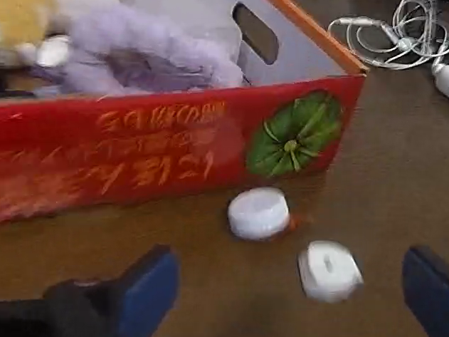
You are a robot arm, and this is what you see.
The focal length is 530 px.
Ignore everything else; how wide is the round white lid? A rough figure will do.
31 millimeters

Camera-to-small white tape roll range? A rough figure will do.
248 millimeters

Which has more distance from the camera: the red cardboard box or the round white lid?
The round white lid

What's the straight distance from the red cardboard box seen at column 25, row 159 over to the round white lid seen at column 258, row 214? A rough figure will do.
111 millimeters

